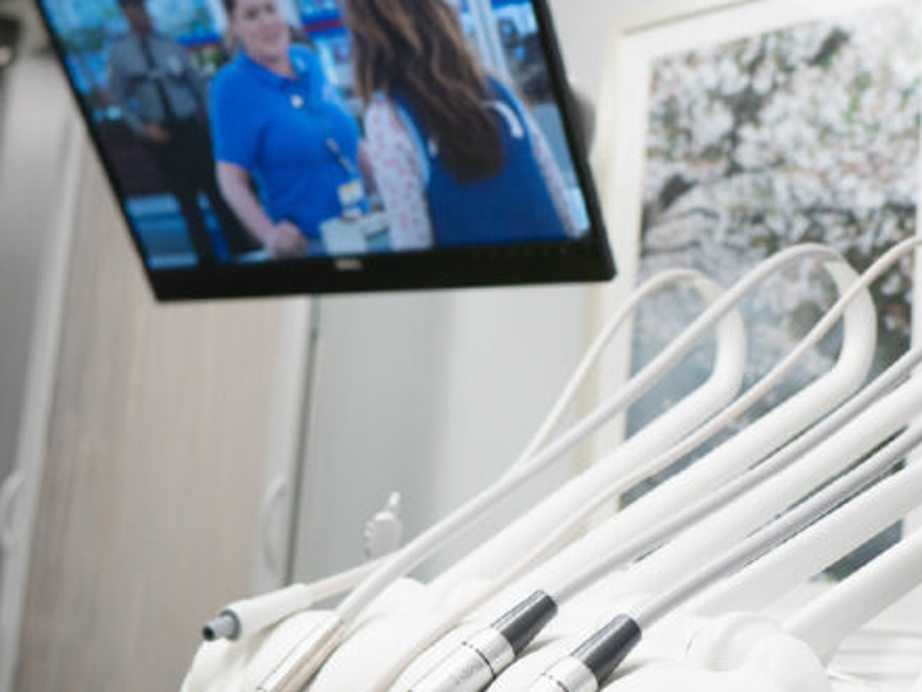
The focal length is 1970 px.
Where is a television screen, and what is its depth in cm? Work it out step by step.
Position in the image: (333, 90)
Edge pixels: (53, 40), (580, 136)
Size in pixels = √((580 - 53)² + (136 - 40)²) = 536 px
True size ≈ 45.3 cm
Distance = focal length · true size / size in pixels = 1970 · 45.3 / 536 = 166.5 cm
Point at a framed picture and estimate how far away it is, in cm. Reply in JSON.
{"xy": [803, 151], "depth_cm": 210.7}
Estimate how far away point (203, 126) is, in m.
1.799
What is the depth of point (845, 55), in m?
2.088
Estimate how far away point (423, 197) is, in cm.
165.6
